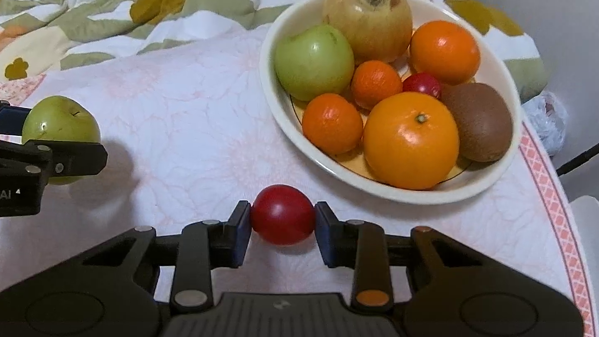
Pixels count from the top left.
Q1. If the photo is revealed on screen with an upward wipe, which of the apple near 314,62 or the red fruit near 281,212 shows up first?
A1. The red fruit

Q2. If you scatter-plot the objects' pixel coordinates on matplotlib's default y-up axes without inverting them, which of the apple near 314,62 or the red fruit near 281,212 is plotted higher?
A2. The red fruit

